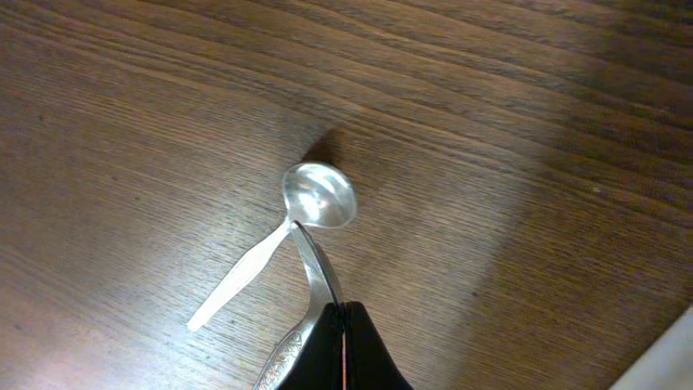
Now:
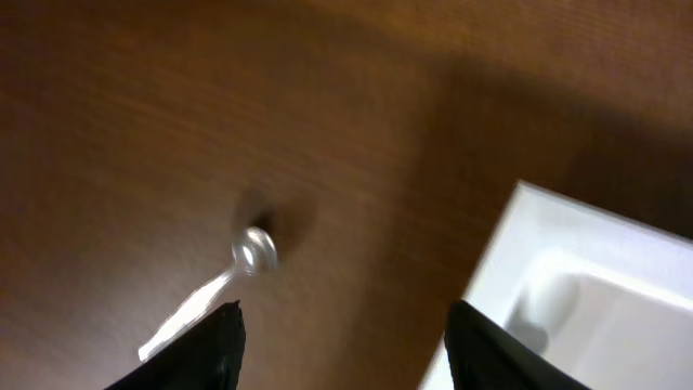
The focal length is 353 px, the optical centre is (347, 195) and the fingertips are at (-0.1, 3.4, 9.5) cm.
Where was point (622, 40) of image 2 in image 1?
out of view
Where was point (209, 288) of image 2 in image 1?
[259, 248]
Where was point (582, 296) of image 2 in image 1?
out of view
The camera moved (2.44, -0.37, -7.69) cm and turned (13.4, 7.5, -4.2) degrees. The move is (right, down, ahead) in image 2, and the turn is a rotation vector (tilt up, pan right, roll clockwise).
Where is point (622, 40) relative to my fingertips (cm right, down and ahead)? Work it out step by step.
Match in image 1: out of view, so can't triangulate
Depth ≈ 14.9 cm
Right of the camera ≈ 11.8 cm
Down from the camera ≈ -6.7 cm
Offset = (right, down, depth) - fingertips = (11.8, -6.7, 14.9) - (-0.1, 3.4, 9.5) = (11.9, -10.1, 5.4) cm
Is that point where the fingertips would close? no
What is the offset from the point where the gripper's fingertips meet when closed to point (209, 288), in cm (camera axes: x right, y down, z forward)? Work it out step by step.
Match in image 1: (259, 248)
Lens distortion: small
With the camera's turn undone = (259, 248) rotated by (-13.4, -7.5, 4.2) degrees = (193, 332)
Disparity in y = 332 - 288 = 44 px
Pixels from centre = 332 - 195 = 137 px
Depth = (focal length × move down - pixels from centre × move ahead) / disparity = (353 × (-0.37) - 137 × (-7.69)) / 44 = (-130.61 - (-1053.53)) / 44 = 922.92 / 44 = 21.0 cm
Right of the camera = (x - centre x) × depth / focal length = (209 - 347) × 21.0 / 353 = -8.2 cm
Down from the camera = (y - centre y) × depth / focal length = (288 - 195) × 21.0 / 353 = 5.5 cm
Offset = (right, down, depth) - fingertips = (-8.2, 5.5, 21.0) - (-0.1, 3.4, 9.5) = (-8.1, 2.1, 11.5) cm
Is that point where the fingertips would close? no
